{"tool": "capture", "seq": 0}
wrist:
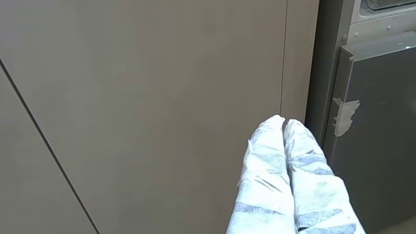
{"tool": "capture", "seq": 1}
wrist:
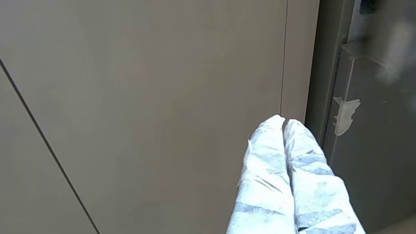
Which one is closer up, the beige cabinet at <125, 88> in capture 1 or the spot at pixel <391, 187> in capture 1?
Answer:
the beige cabinet at <125, 88> in capture 1
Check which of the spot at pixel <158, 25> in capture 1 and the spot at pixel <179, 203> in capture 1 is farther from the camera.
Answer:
the spot at pixel <179, 203> in capture 1
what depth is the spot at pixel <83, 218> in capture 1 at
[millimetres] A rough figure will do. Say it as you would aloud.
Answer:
seven hundred twenty-nine millimetres
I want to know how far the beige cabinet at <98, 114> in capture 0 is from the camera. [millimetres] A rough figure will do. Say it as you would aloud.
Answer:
five hundred ninety-seven millimetres
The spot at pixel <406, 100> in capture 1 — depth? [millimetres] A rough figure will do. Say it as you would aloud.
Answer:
seven hundred twenty-eight millimetres
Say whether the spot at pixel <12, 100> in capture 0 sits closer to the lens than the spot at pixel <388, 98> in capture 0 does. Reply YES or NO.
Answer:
YES
